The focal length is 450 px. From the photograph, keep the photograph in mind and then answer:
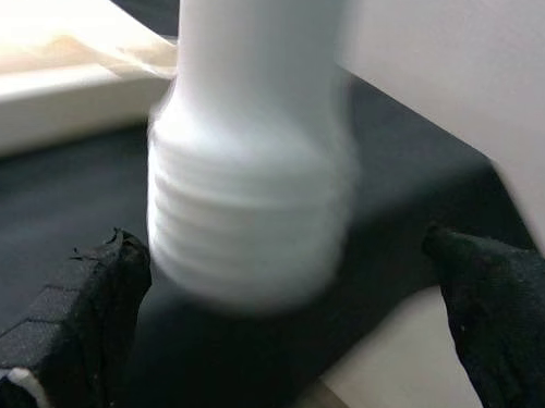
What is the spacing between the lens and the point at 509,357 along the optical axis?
0.07 metres

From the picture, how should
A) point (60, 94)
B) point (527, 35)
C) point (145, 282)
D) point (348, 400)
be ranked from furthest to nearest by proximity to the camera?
1. point (348, 400)
2. point (527, 35)
3. point (60, 94)
4. point (145, 282)

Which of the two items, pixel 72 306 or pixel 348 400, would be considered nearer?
pixel 72 306

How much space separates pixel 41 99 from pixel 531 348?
8.84 inches

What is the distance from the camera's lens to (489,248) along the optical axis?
3.36 inches

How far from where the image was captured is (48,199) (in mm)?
181

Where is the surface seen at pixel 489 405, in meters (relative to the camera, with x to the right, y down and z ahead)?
(0.038, 0.036, 0.078)

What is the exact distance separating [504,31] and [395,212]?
306 millimetres

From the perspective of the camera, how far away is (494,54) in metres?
0.43

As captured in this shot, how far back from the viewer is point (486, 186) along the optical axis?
266 millimetres

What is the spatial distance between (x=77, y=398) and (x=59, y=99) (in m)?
0.19

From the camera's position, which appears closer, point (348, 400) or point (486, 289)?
point (486, 289)

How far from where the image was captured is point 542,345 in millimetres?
68

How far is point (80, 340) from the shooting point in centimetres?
6.7

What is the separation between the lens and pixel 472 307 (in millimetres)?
85

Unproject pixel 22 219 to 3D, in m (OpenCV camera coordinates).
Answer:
(-0.100, 0.006, 0.174)

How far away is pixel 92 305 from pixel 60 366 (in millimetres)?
12

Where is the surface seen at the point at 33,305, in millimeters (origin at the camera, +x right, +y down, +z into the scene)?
(-37, 16, 67)

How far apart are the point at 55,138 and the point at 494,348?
0.22 m

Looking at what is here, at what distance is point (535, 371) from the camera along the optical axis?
0.225 ft

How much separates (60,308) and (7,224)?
0.13m

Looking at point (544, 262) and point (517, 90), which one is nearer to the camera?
point (544, 262)

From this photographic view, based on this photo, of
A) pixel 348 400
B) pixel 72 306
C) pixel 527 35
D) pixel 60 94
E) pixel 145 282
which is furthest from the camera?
pixel 348 400
